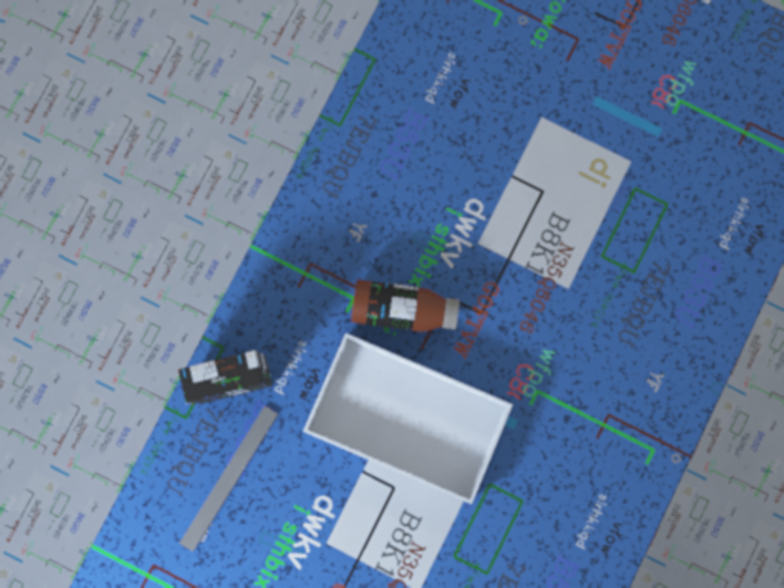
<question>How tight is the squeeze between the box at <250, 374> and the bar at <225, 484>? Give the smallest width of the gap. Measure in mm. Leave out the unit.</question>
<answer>17</answer>
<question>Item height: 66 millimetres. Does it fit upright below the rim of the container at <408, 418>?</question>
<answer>no</answer>
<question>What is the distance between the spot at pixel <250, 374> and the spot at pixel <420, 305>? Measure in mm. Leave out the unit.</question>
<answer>183</answer>
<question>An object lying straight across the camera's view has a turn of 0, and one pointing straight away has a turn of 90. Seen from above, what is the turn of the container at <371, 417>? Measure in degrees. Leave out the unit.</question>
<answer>23</answer>
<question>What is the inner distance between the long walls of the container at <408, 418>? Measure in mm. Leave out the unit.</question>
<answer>100</answer>
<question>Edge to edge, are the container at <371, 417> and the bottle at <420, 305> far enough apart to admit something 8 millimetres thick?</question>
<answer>yes</answer>
